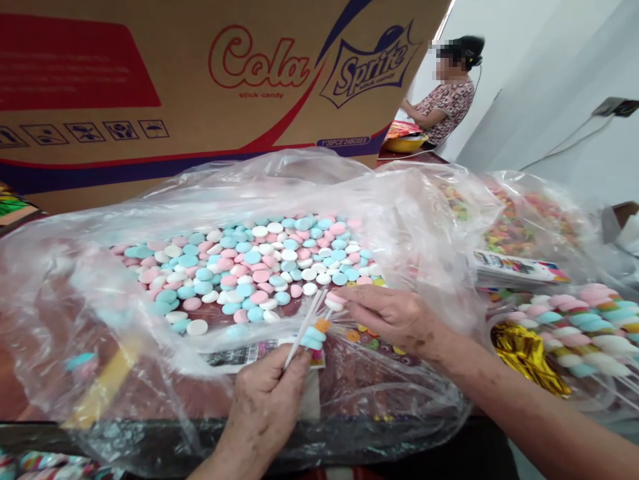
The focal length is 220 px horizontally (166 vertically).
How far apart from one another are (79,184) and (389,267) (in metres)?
0.540

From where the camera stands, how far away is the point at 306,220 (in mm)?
357

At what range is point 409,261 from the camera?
1.017ft

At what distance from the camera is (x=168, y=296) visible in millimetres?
297

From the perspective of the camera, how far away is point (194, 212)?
284 millimetres

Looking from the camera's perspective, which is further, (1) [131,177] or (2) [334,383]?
(1) [131,177]

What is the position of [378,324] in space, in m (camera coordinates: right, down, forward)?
(0.059, 0.114, 0.231)

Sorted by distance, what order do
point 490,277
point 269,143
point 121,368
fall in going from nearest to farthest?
point 121,368, point 490,277, point 269,143

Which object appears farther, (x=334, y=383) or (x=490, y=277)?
(x=490, y=277)

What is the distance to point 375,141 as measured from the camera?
516 millimetres

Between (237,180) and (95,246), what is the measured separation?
0.839 feet

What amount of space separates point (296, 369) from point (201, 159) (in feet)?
1.420

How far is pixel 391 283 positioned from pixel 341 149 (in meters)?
0.402

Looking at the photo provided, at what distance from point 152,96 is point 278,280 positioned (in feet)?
1.218

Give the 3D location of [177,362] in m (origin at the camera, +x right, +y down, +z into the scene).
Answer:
(-0.150, 0.171, 0.228)

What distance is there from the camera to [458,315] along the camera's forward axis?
25.9 cm

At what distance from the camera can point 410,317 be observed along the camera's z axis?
0.212m

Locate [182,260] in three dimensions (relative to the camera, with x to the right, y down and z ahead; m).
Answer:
(-0.212, 0.042, 0.328)

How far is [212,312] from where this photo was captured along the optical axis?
314 millimetres

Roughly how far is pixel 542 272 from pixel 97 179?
0.757m

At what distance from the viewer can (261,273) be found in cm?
33.9

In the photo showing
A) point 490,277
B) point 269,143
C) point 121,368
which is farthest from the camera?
point 269,143
